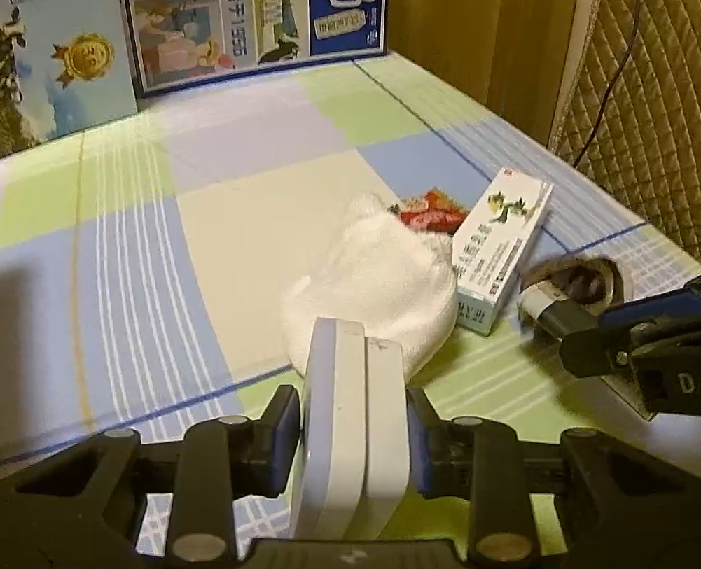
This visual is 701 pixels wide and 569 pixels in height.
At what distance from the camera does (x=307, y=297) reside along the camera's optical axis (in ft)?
0.838

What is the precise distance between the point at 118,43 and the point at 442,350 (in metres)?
0.387

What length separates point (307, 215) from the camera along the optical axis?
346 mm

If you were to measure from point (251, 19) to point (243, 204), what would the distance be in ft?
0.818

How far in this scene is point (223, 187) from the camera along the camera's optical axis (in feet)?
1.206

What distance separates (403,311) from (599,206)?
22.4 cm

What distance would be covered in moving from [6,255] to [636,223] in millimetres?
458

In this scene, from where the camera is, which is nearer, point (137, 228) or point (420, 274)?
point (420, 274)

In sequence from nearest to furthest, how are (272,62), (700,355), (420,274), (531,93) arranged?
(700,355) < (420,274) < (272,62) < (531,93)

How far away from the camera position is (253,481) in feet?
0.333

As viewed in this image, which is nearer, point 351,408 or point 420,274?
point 351,408

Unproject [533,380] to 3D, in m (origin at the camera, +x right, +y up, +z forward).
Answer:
(0.092, -0.049, 0.250)

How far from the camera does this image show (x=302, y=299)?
258 mm

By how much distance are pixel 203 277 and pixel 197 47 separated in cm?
30.1

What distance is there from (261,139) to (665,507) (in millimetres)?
406

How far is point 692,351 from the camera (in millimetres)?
114

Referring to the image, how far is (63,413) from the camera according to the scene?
228mm

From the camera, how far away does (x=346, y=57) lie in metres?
0.547

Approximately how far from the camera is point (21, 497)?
62 millimetres

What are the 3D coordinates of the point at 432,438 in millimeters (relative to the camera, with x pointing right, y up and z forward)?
(18, -35, 113)

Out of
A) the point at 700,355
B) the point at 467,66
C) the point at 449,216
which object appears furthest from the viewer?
the point at 467,66

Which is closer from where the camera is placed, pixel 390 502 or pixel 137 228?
pixel 390 502

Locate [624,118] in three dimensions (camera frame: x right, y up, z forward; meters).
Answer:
(0.438, 0.263, 0.724)
